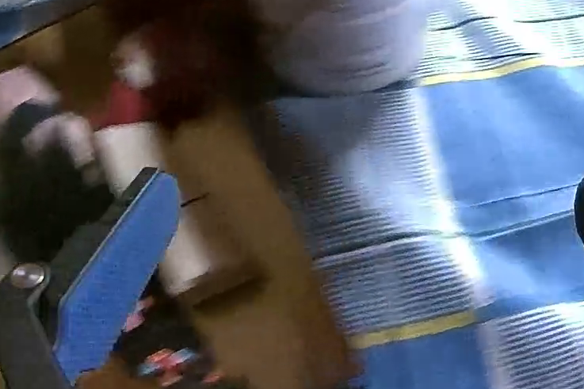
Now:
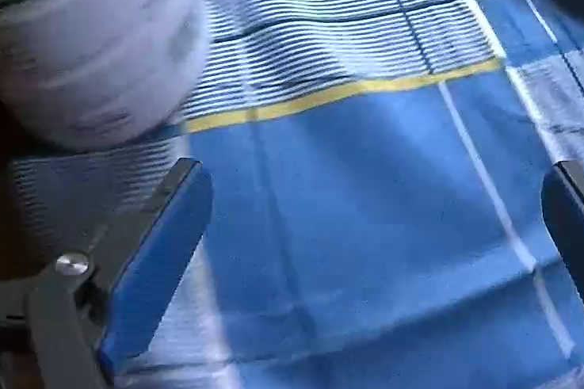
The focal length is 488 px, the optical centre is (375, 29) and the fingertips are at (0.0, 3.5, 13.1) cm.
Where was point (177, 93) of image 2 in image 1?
[413, 59]
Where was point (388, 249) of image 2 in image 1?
[568, 163]
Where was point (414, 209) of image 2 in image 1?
out of view
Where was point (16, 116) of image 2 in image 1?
[272, 63]
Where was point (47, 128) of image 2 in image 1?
[307, 72]
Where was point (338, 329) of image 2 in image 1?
[538, 213]
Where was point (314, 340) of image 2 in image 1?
[522, 220]
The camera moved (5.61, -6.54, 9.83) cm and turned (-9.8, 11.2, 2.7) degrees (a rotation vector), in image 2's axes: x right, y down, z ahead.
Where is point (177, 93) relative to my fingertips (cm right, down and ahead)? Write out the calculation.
Same point in image 1: (413, 59)
Lens distortion: too large to triangulate
Depth by eye ≈ 21.2 cm
Right of the camera ≈ -9.2 cm
Down from the camera ≈ 3.0 cm
From the fingertips = (right, down, depth) - fingertips = (-9.2, 3.0, 21.2) - (0.0, 3.5, 13.1) = (-9.2, -0.5, 8.1) cm
If I closed now, would that point be between the fingertips? no
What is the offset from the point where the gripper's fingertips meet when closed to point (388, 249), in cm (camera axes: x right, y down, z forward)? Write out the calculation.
Same point in image 1: (568, 163)
Lens distortion: large, but it mostly cancels out here
With the camera's turn undone = (568, 163) rotated by (9.8, -11.2, -2.7) degrees = (464, 65)
Parallax in y = 65 - 249 = -184 px
Pixels from centre = 65 - 29 = 36 px
Depth = (focal length × move down - pixels from centre × move ahead) / parallax = (488 × (-6.54) - 36 × 9.83) / (-184) = (-3191.52 - 353.88) / (-184) = -3545.4 / (-184) = 19.3 cm
Right of the camera ≈ 0.6 cm
Down from the camera ≈ 9.4 cm
From the fingertips = (right, down, depth) - fingertips = (0.6, 9.4, 19.3) - (0.0, 3.5, 13.1) = (0.6, 5.9, 6.2) cm
If I closed now, would that point be between the fingertips? no
